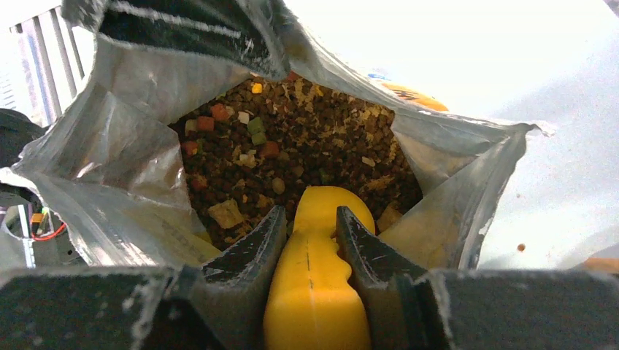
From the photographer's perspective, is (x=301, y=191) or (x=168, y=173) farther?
(x=301, y=191)

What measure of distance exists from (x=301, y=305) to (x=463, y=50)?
45.7 centimetres

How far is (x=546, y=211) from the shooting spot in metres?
0.36

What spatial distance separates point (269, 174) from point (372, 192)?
3.58 inches

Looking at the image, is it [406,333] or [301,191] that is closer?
[406,333]

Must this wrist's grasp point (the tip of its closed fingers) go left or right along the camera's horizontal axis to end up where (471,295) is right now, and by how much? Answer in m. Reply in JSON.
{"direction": "right", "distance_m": 0.017}

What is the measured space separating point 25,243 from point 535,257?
629mm

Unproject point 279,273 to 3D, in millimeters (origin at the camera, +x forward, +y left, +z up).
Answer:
(88, 9, -27)

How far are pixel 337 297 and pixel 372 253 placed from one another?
0.083 ft

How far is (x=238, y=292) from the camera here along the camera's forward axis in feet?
0.18

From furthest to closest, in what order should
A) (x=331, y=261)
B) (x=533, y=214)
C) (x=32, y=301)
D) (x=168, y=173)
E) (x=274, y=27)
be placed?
(x=533, y=214)
(x=168, y=173)
(x=274, y=27)
(x=331, y=261)
(x=32, y=301)

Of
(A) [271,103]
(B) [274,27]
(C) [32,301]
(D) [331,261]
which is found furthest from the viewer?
(A) [271,103]

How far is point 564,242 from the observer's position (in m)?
0.35

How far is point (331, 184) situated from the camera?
0.28m

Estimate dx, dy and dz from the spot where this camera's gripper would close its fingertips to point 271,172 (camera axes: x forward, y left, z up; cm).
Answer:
(12.9, 3.6, 2.0)

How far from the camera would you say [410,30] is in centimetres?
43.8

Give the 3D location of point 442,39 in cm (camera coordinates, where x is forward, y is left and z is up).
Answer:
(43.1, -18.0, 18.8)

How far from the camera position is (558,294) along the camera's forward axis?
0.03m

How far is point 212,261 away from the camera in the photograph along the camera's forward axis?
86mm

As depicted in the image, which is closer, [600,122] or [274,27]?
[274,27]

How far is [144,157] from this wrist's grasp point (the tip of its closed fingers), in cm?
10.6

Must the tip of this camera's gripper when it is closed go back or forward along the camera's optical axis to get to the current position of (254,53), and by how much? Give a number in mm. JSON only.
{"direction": "back", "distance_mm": 20}

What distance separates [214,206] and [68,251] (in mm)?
289

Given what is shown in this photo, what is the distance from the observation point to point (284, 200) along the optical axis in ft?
0.91

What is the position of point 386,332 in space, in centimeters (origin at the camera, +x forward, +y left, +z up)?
(5.6, -1.3, -2.8)

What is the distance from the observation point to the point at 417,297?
4.1cm

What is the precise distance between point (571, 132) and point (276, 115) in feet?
1.20
